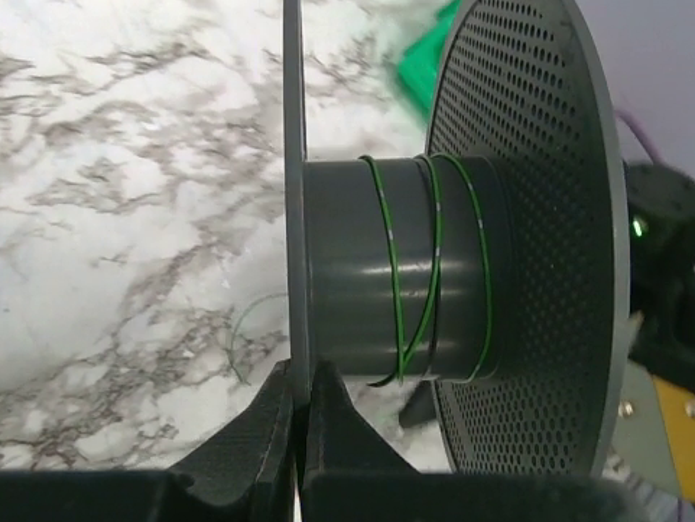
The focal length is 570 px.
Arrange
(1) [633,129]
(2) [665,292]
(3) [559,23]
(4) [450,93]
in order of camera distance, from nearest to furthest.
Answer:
(3) [559,23] → (4) [450,93] → (2) [665,292] → (1) [633,129]

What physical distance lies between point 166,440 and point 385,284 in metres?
0.298

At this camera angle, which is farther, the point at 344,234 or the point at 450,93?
the point at 450,93

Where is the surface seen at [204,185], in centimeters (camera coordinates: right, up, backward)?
(-11.7, 6.1, -46.5)

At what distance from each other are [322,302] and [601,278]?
0.073m

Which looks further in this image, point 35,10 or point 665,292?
point 35,10

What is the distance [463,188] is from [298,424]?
3.92 inches

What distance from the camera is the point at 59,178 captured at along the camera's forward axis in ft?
1.304

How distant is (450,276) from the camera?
169 mm

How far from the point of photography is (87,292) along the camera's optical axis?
0.390 metres

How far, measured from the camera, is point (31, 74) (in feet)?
1.320

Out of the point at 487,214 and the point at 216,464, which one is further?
the point at 487,214

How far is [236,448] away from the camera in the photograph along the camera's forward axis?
0.084m

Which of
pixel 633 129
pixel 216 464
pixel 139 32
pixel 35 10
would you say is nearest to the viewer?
pixel 216 464

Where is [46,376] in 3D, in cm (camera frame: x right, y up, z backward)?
(-19.8, -7.6, -36.2)

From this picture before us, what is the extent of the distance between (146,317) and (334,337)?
0.284 meters

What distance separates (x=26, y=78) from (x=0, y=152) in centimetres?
6.0

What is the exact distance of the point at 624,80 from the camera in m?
0.798

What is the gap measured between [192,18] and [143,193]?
0.170 meters

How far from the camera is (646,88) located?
78.1 cm

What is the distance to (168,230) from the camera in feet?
1.435

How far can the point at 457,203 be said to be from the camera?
173 millimetres

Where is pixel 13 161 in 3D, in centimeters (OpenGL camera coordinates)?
(-22.6, 6.7, -38.2)
